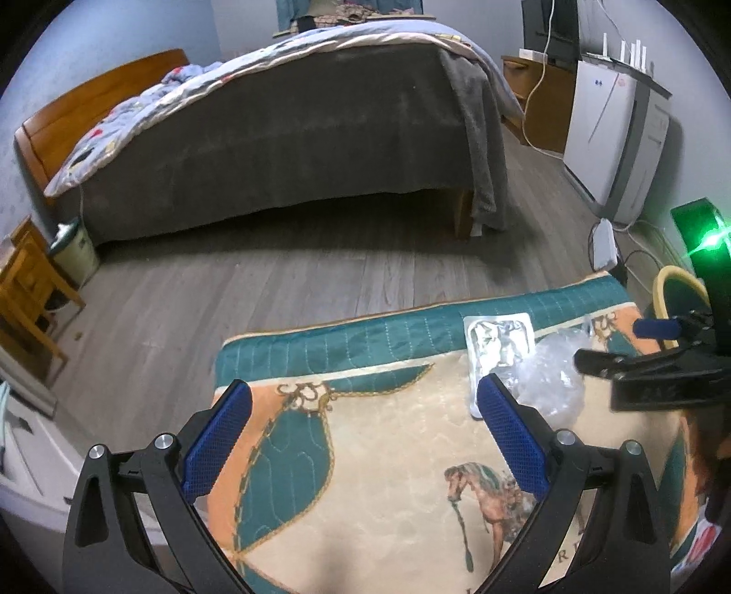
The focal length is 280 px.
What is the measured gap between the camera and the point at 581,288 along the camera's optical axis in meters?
0.265

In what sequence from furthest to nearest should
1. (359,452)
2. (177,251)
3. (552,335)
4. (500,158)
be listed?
(177,251)
(500,158)
(552,335)
(359,452)

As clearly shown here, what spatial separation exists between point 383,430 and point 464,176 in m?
0.548

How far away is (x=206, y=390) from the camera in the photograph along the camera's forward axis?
49.7 cm

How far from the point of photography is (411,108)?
0.464m

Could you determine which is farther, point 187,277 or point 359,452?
point 187,277

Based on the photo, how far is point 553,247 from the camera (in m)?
0.656

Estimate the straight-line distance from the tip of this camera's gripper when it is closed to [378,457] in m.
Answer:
0.116

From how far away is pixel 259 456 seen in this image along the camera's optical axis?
0.203m

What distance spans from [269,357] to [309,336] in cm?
4.5

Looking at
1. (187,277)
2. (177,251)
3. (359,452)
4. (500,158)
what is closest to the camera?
(359,452)

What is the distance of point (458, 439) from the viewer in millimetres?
204

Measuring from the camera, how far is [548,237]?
0.683 metres

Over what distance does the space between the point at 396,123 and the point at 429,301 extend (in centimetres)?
38.3

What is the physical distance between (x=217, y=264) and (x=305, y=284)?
31.0 centimetres

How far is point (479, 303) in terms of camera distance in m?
0.278

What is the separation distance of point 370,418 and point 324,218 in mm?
687

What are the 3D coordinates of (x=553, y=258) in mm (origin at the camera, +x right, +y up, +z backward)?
(504, 115, -628)

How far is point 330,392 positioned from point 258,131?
60.5 centimetres

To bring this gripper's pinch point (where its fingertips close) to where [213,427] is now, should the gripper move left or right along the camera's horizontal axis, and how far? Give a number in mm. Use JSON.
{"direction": "left", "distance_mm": 50}

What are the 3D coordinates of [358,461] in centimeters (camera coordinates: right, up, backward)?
(-0.6, -12.9, -20.1)

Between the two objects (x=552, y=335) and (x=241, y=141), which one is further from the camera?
(x=241, y=141)

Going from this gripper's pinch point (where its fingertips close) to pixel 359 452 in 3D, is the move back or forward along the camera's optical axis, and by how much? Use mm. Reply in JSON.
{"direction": "forward", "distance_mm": 75}

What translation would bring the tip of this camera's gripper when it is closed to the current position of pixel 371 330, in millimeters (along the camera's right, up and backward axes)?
(5, 7, -135)

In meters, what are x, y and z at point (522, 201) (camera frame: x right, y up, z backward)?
(0.532, 0.340, -0.805)

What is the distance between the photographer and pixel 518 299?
0.269 m
